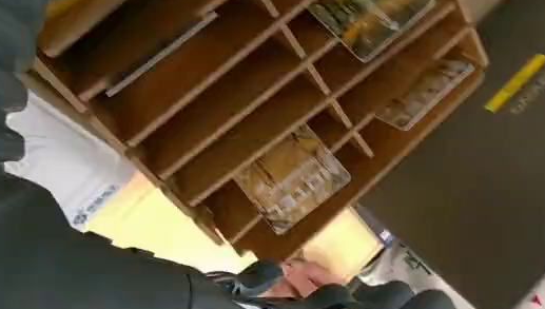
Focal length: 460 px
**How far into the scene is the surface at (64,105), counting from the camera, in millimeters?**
263 millimeters.

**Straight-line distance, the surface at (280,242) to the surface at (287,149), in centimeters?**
5.6 centimeters.

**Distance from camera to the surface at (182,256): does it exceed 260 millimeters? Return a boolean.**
True

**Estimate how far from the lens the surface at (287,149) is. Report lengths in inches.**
10.6 inches.

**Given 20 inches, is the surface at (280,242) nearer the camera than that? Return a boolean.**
True

